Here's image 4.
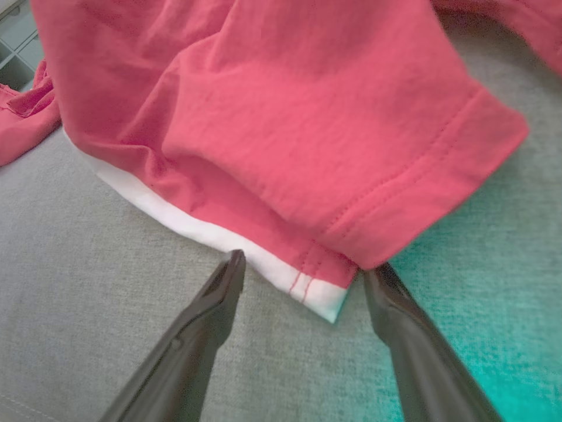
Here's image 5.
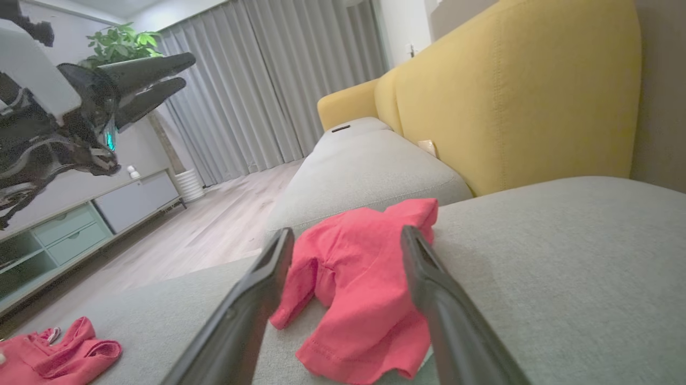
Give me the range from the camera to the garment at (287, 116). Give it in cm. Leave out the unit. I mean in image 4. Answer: 11.1
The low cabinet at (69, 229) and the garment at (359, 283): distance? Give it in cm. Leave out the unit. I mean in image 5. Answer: 249.8
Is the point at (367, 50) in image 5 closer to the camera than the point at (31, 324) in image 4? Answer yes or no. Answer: no
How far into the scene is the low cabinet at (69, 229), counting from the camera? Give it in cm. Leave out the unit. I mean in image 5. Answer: 178.9
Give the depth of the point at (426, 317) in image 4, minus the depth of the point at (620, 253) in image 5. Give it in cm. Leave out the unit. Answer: -17.0
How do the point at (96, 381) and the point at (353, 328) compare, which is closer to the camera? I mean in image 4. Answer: point at (353, 328)
